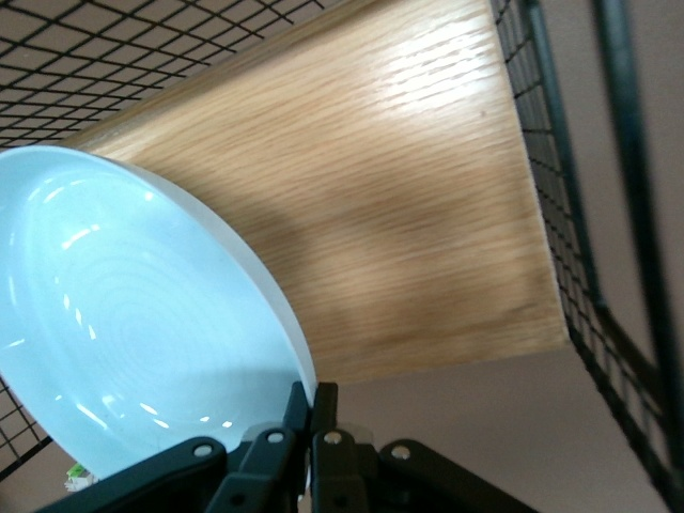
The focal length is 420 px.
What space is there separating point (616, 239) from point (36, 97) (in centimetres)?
44.3

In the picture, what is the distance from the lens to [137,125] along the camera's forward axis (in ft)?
0.621

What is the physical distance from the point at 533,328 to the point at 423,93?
107 millimetres

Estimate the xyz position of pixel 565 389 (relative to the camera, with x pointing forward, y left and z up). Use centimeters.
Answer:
(33.7, -18.2, -10.8)

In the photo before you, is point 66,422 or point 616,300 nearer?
point 66,422

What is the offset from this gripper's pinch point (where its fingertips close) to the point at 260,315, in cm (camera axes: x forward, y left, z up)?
(-1.2, 2.0, 3.9)

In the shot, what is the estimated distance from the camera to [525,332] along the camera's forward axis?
0.176 m

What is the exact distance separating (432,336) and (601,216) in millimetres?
191

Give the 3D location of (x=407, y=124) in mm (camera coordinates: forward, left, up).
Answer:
(161, -25, 52)

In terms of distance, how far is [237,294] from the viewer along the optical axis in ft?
0.498

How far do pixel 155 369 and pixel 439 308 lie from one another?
131 millimetres

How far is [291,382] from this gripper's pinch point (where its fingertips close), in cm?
1.6

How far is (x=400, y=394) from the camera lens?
0.375 metres

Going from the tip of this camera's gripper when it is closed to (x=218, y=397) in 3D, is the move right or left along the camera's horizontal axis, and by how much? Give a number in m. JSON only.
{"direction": "left", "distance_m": 0.044}

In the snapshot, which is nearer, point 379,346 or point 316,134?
point 316,134

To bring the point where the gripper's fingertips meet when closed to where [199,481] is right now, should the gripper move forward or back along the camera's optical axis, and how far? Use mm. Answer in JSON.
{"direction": "back", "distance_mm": 61}

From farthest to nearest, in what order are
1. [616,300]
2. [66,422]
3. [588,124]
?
[616,300]
[588,124]
[66,422]

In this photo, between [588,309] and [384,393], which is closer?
[588,309]

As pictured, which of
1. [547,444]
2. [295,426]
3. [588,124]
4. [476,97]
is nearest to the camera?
[295,426]

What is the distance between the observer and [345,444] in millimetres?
115

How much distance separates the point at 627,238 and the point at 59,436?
0.366m

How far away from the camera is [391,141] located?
0.541 feet

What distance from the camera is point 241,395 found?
6.87 inches

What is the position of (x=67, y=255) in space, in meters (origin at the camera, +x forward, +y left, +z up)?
(0.174, 0.118, 0.001)

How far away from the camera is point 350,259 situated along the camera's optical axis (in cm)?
18.5

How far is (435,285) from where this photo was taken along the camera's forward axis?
180mm

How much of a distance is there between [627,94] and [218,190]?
0.235m
